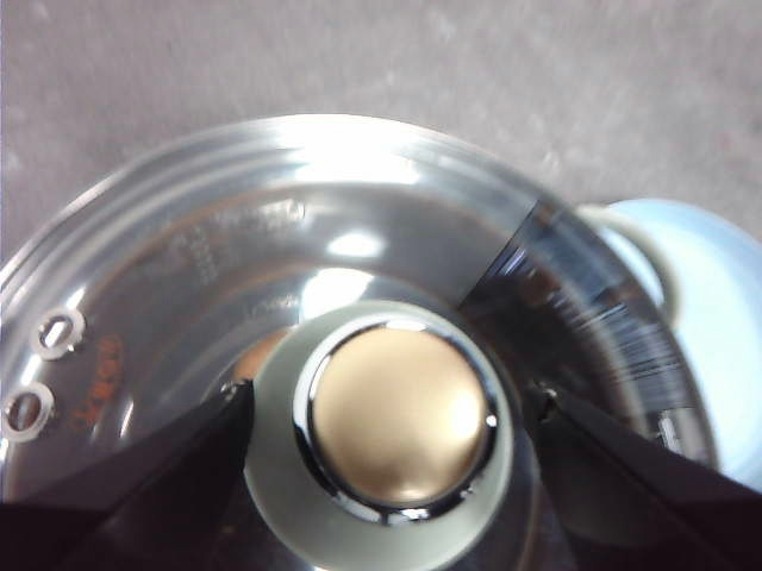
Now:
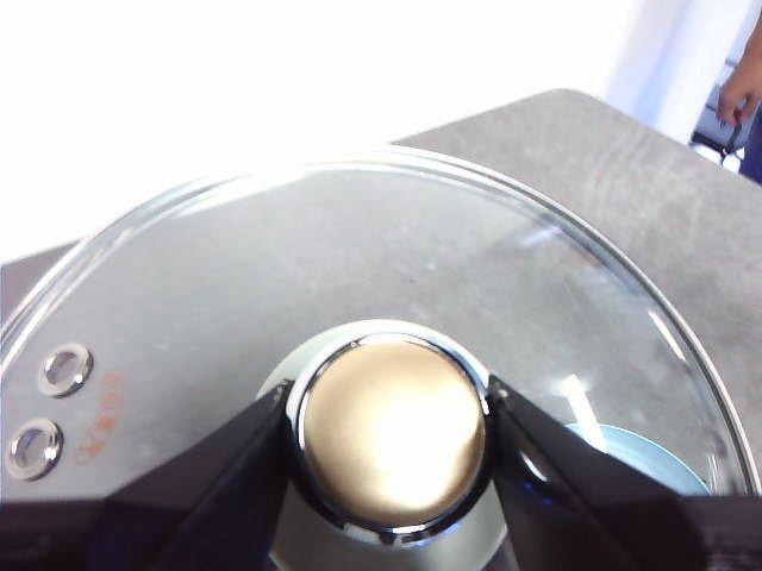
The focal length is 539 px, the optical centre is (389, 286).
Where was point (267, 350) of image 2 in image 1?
[206, 30]
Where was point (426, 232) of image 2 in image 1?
out of view
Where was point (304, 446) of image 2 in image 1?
moved
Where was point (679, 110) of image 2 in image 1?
out of view
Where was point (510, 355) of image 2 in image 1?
[563, 89]
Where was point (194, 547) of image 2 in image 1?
on the gripper
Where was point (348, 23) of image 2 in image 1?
out of view
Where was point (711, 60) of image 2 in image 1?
out of view
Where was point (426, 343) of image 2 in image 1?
moved
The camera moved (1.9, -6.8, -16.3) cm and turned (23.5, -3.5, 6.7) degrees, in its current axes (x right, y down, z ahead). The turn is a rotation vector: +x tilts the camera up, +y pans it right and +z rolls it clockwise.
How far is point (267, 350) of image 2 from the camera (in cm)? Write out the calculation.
Same point in image 1: (206, 30)
Lens distortion: small
With the camera's turn undone = (206, 30) rotated by (-23.5, 3.5, -6.7) degrees = (244, 288)
Shift in y = 288 - 350 = -62 px
Pixels from centre = 288 - 286 = 2 px
Depth = (focal length * move down - pixels from centre * move ahead) / shift = (539 * (-6.8) - 2 * (-16.3)) / (-62) = (-3665.2 - (-32.6)) / (-62) = -3632.6 / (-62) = 58.6 cm
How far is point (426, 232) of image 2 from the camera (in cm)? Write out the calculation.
Same point in image 1: out of view, so can't triangulate
Estimated depth ≈ 75.8 cm
